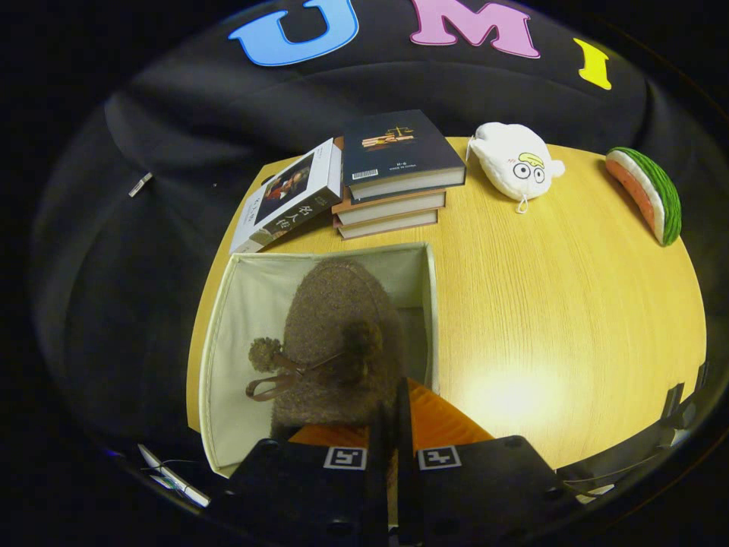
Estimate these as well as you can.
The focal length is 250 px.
At which pixel can you see the white plush toy, and how far away, in centimeters? Answer: column 512, row 163, 32.1 cm
is pixel column 309, row 302 behind the open pale fabric storage box at column 236, row 303 depth-wise
Return a boolean. Answer: false
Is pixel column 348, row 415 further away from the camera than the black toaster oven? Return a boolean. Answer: not visible
Any fuzzy brown shoe in view? Return a boolean. Answer: true
